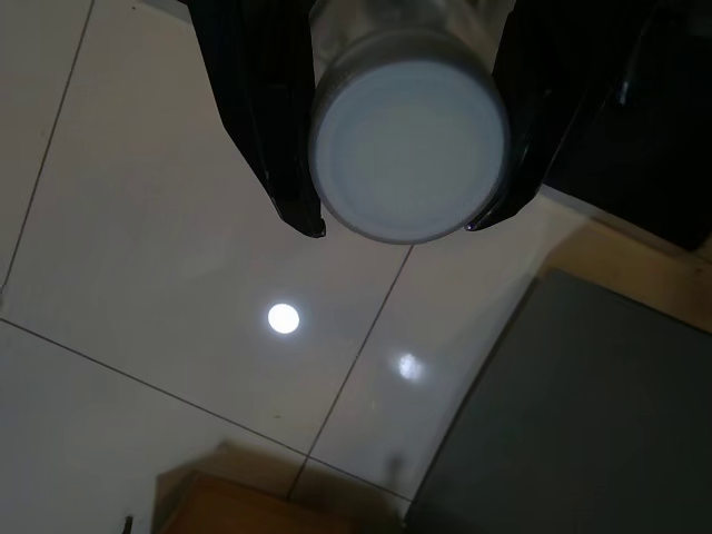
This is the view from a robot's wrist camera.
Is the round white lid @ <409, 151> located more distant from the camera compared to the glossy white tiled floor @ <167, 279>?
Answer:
No
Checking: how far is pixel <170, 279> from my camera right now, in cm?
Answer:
77.8 centimeters
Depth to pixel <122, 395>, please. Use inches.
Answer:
32.0 inches
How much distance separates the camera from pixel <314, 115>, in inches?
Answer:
2.9 inches
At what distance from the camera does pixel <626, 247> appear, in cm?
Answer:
74.6 centimeters
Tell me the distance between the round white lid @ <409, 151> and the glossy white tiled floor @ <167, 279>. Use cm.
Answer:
78.3 centimeters
